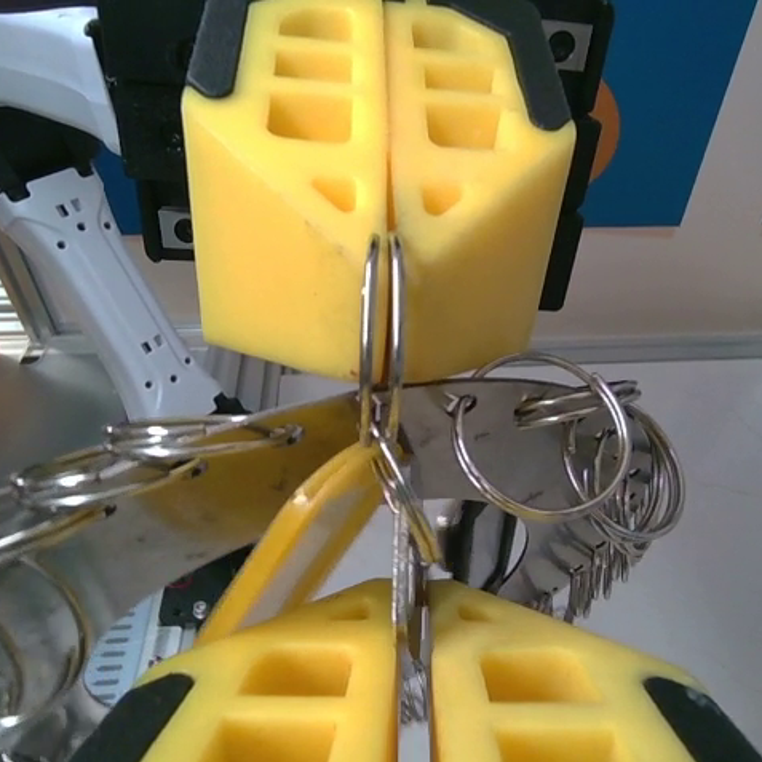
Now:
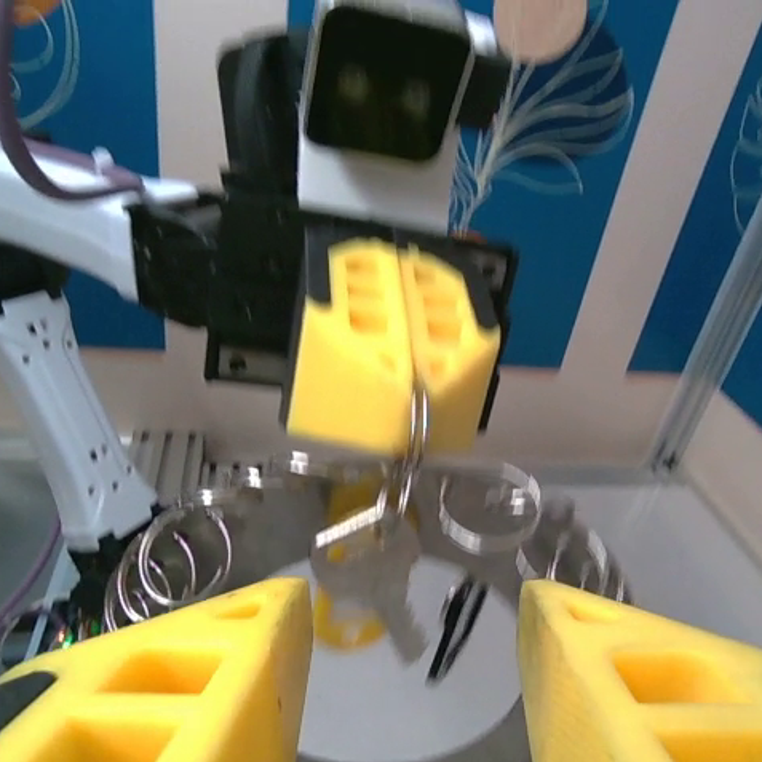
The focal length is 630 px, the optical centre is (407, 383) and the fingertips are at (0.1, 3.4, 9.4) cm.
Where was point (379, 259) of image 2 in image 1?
[349, 13]
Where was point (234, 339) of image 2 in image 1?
[177, 196]
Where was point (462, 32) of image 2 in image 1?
out of view
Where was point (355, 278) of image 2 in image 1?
[296, 49]
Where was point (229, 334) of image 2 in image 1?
[167, 188]
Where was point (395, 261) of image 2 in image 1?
[378, 14]
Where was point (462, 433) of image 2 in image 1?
[508, 313]
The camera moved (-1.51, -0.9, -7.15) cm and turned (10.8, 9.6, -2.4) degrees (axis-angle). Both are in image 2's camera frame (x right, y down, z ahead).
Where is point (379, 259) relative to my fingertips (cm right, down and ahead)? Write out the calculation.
In image 1: (349, 13)
Lens distortion: small
Without the rotation = (349, 13) rotated by (-10.8, -9.6, 2.4) degrees = (262, 147)
Disparity in x = 262 − 379 = -117 px
Pixels from centre = 262 − 407 = -145 px
Depth = (focal length × move right − pixels from centre × move ahead) / disparity = (630 × (-1.51) − (-145) × (-7.15)) / (-117) = (-951.3 − 1036.75) / (-117) = -1988.05 / (-117) = 17.0 cm
Right of the camera = (x − centre x) × depth / focal length = (379 − 407) × 17.0 / 630 = -0.8 cm
Down from the camera = (y − centre y) × depth / focal length = (259 − 383) × 17.0 / 630 = -3.3 cm
Offset = (right, down, depth) − fingertips = (-0.8, -3.3, 17.0) − (0.1, 3.4, 9.4) = (-0.9, -6.7, 7.6) cm
Between the fingers? no
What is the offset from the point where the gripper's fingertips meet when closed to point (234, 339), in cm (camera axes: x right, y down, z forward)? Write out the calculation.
In image 1: (177, 196)
Lens distortion: small
Without the rotation = (177, 196) rotated by (-10.8, -9.6, 2.4) degrees = (67, 299)
Disparity in x = 67 − 234 = -167 px
Pixels from centre = 67 − 407 = -340 px
Depth = (focal length × move right − pixels from centre × move ahead) / disparity = (630 × (-1.51) − (-340) × (-7.15)) / (-167) = (-951.3 − 2431) / (-167) = -3382.3 / (-167) = 20.3 cm
Right of the camera = (x − centre x) × depth / focal length = (234 − 407) × 20.3 / 630 = -5.6 cm
Down from the camera = (y − centre y) × depth / focal length = (339 − 383) × 20.3 / 630 = -1.4 cm
Offset = (right, down, depth) − fingertips = (-5.6, -1.4, 20.3) − (0.1, 3.4, 9.4) = (-5.7, -4.8, 10.9) cm
Between the fingers? no
